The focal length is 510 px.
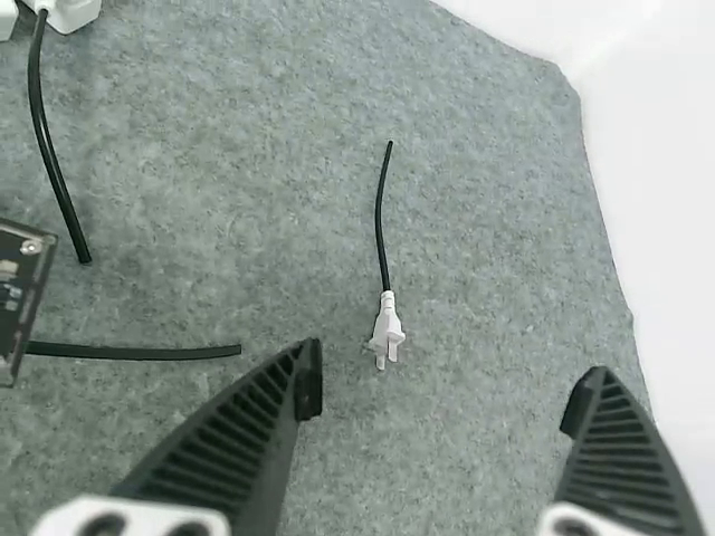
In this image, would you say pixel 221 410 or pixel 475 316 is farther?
pixel 475 316

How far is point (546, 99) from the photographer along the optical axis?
0.54 metres

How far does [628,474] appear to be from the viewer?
0.282 ft

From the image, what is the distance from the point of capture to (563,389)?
0.40 metres

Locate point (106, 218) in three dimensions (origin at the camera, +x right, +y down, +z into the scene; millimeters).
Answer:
(-127, -24, 262)

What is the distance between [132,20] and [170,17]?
2.5 cm

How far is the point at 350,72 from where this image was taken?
0.39 m

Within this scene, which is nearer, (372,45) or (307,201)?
(307,201)

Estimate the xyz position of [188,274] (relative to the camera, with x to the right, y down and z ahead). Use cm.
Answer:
(-8.9, 0.5, 27.3)

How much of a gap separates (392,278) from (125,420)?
0.19 meters

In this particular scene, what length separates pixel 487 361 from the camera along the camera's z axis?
371 millimetres

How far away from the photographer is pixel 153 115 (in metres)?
0.29

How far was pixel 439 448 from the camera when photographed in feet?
1.06

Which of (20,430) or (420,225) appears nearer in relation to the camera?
(20,430)

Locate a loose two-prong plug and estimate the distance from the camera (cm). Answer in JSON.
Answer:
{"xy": [385, 335], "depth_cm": 31.6}

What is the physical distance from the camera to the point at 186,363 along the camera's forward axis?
0.26 metres

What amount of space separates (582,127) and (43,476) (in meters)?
0.57

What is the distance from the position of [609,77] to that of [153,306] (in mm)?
511
